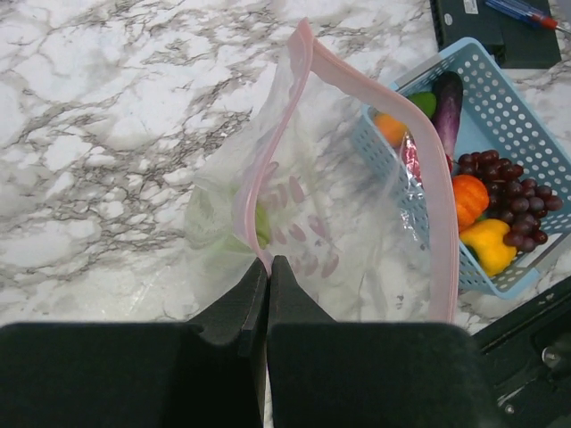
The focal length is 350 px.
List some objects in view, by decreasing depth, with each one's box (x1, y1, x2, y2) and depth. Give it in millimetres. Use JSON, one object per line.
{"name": "blue plastic basket", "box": [352, 38, 571, 299], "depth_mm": 506}
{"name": "purple eggplant", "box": [432, 71, 463, 159], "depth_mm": 496}
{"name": "green vegetable", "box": [408, 92, 437, 119], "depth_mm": 473}
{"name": "dark red grape bunch", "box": [458, 150, 563, 252], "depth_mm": 449}
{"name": "yellow bell pepper", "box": [459, 219, 517, 277], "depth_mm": 434}
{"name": "orange pumpkin", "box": [452, 175, 489, 232], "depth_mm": 430}

